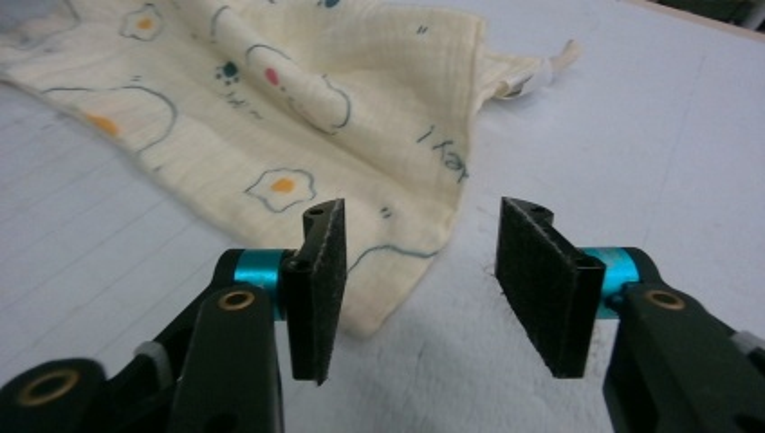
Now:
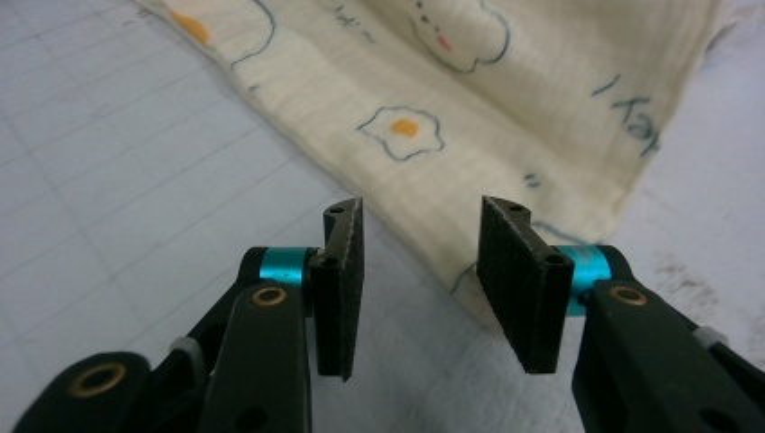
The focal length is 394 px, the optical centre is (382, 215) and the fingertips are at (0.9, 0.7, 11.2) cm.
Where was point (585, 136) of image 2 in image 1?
[418, 173]
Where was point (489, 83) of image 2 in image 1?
[347, 141]
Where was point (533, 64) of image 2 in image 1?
[370, 124]
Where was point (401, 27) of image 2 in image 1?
[281, 104]
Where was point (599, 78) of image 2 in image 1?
[421, 129]
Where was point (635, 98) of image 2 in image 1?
[445, 141]
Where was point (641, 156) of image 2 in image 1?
[458, 182]
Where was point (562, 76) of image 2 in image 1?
[393, 131]
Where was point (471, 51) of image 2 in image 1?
[326, 119]
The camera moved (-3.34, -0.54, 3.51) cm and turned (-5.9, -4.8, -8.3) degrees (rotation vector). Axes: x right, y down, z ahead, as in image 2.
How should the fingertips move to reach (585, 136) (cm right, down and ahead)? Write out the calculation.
In image 1: (418, 173)
Lens distortion: small
With the camera's turn undone = (418, 173) rotated by (5.9, 4.8, 8.3) degrees = (461, 139)
Shift in x = 461 - 585 = -124 px
Pixels from centre = 461 - 382 = 79 px
Depth = (focal length * move right - pixels from centre * move ahead) / shift = (394 * (-3.34) - 79 * 3.51) / (-124) = (-1315.96 - 277.29) / (-124) = -1593.25 / (-124) = 12.8 cm
Right of the camera = (x - centre x) * depth / focal length = (585 - 382) * 12.8 / 394 = 6.6 cm
Down from the camera = (y - centre y) * depth / focal length = (136 - 215) * 12.8 / 394 = -2.6 cm
From the fingertips = (right, down, depth) - fingertips = (6.6, -2.6, 12.8) - (0.9, 0.7, 11.2) = (5.7, -3.3, 1.6) cm
Would closing now pinch that exact spot? no
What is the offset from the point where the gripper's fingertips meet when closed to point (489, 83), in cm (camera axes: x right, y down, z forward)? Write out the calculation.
In image 1: (347, 141)
Lens distortion: small
With the camera's turn undone = (347, 141) rotated by (5.9, 4.8, 8.3) degrees = (394, 96)
Shift in x = 394 - 489 = -95 px
Pixels from centre = 394 - 382 = 12 px
Depth = (focal length * move right - pixels from centre * move ahead) / shift = (394 * (-3.34) - 12 * 3.51) / (-95) = (-1315.96 - 42.12) / (-95) = -1358.08 / (-95) = 14.3 cm
Right of the camera = (x - centre x) * depth / focal length = (489 - 382) * 14.3 / 394 = 3.9 cm
Down from the camera = (y - centre y) * depth / focal length = (83 - 215) * 14.3 / 394 = -4.8 cm
From the fingertips = (right, down, depth) - fingertips = (3.9, -4.8, 14.3) - (0.9, 0.7, 11.2) = (3.0, -5.5, 3.1) cm
Would closing now pinch that exact spot? no
